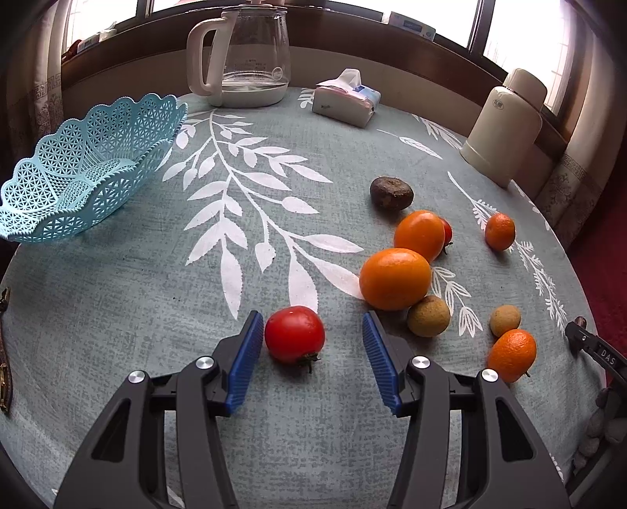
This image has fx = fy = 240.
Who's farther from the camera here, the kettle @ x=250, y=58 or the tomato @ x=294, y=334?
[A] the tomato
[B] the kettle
B
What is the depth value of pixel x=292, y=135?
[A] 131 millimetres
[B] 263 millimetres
B
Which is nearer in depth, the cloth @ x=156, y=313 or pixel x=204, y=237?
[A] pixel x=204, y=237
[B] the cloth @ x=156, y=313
B
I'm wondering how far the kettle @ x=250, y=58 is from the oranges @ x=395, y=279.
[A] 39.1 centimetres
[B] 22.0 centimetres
A
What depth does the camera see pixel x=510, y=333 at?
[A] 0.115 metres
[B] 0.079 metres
A
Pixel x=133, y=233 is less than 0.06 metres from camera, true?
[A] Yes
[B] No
B
